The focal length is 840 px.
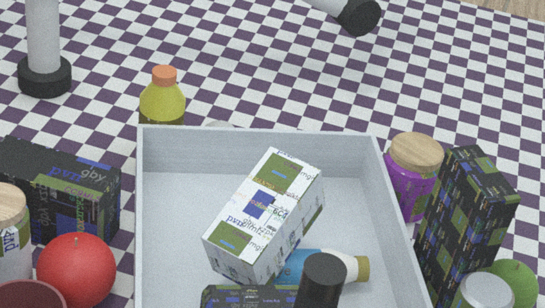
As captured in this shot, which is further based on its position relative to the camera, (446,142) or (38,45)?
(446,142)

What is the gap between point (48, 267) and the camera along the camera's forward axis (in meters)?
0.840

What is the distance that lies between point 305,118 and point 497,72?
376 mm

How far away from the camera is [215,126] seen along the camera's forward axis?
107.3 centimetres

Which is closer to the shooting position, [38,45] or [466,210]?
[466,210]

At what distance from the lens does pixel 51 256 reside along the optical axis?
843 millimetres

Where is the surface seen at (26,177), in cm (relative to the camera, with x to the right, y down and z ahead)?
(-26.2, 2.5, 89.3)

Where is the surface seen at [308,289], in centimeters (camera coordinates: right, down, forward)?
(2.4, 9.0, 55.8)

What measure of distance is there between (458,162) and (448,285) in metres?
0.142

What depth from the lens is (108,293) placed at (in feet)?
2.864

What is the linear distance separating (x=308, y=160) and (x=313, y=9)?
17.99 inches

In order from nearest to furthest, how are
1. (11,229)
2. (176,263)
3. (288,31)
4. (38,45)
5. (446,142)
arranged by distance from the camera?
(11,229) < (176,263) < (38,45) < (446,142) < (288,31)

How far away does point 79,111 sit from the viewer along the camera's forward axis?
114.4 centimetres

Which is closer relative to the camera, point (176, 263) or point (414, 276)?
point (414, 276)

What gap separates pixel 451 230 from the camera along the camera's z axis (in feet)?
2.948

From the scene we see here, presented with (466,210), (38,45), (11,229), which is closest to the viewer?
(11,229)

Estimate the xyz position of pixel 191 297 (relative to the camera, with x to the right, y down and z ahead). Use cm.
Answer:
(-8.8, 15.7, 91.3)

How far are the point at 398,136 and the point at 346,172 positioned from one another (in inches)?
4.09

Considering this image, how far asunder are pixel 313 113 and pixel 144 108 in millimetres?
292

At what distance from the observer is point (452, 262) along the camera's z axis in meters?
0.904

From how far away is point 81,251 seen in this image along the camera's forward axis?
2.775ft

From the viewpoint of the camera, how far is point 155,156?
1.047m

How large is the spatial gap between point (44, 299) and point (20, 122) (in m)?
0.360
